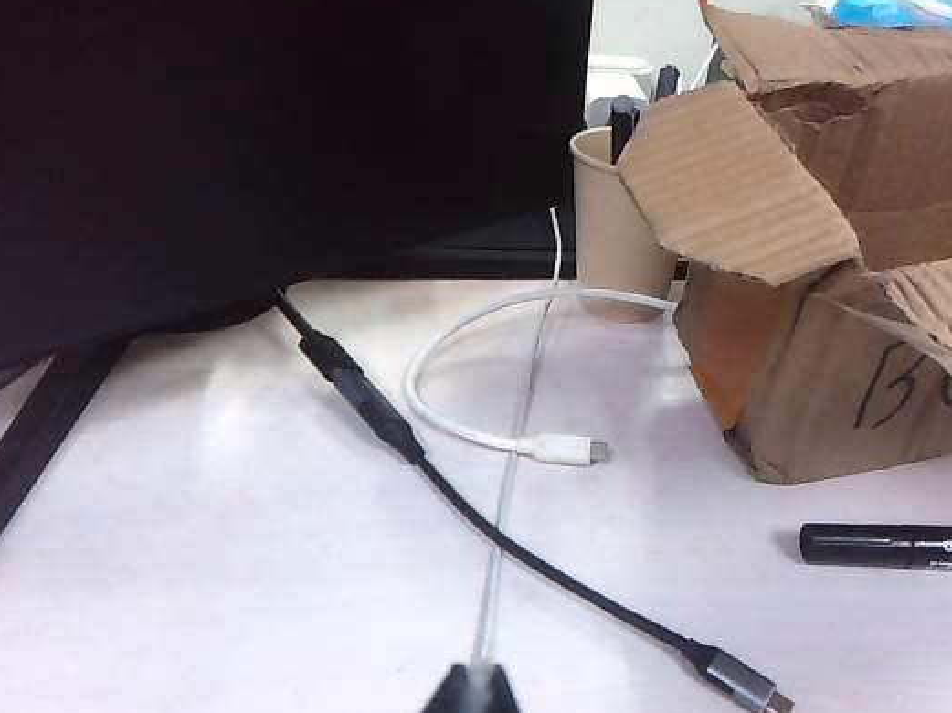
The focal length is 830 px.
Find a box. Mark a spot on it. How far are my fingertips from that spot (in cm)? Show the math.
Where the fingertips would meet: pixel (480, 693), depth ≈ 9.5 cm
Box: pixel (898, 211), depth ≈ 39.0 cm
Forward = object depth - fingertip depth = 39.0 - 9.5 = 29.5 cm
Right of the fingertips ≈ 16.7 cm
Down from the fingertips ≈ -10.8 cm
Straight-line distance = √(forward² + right² + down²) = √(29.5² + 16.7² + (-10.8)²) = 35.6 cm
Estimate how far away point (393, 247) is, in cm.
40.4
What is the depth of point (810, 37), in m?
0.36
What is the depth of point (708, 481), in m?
0.36
